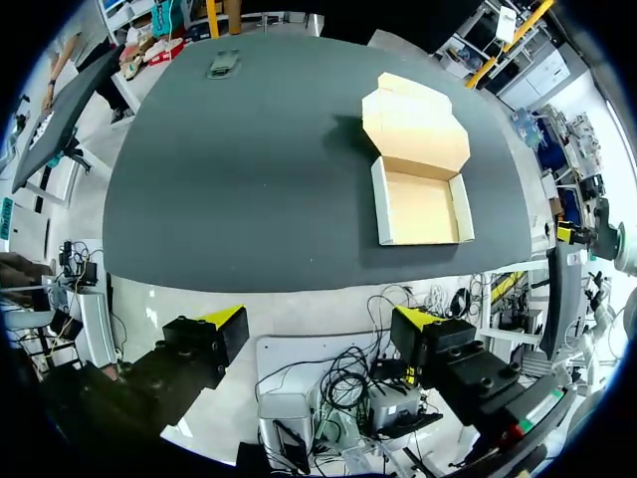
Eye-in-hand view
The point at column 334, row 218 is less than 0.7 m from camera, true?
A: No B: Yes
B

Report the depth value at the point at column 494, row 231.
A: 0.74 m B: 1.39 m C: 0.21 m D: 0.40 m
D

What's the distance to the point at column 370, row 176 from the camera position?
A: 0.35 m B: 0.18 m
A

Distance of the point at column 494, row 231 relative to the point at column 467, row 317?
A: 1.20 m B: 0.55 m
A

